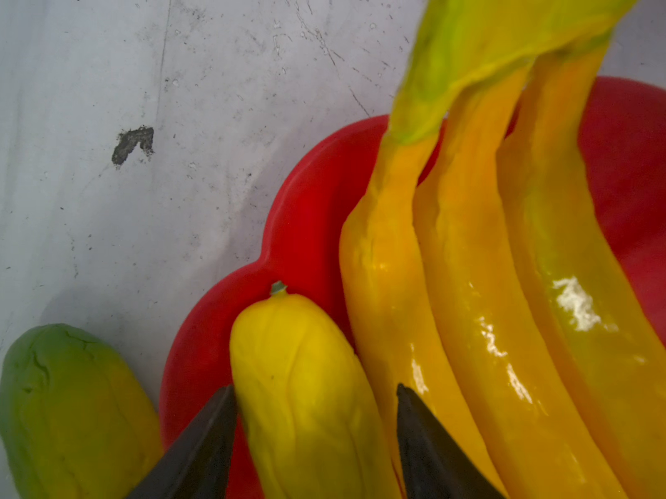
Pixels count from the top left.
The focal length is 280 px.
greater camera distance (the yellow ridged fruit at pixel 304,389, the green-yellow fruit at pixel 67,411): The green-yellow fruit
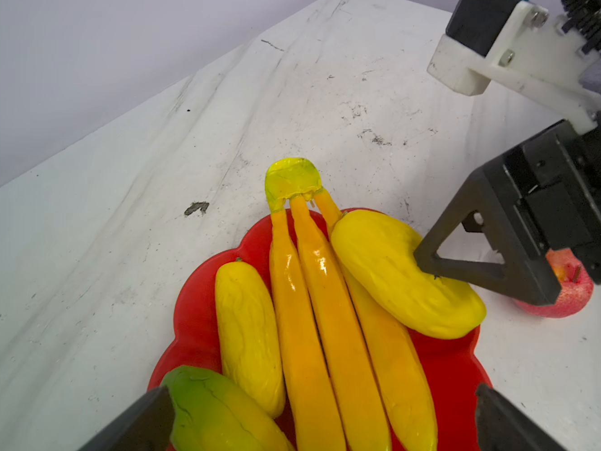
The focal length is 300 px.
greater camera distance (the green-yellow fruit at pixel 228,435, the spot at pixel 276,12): The spot at pixel 276,12
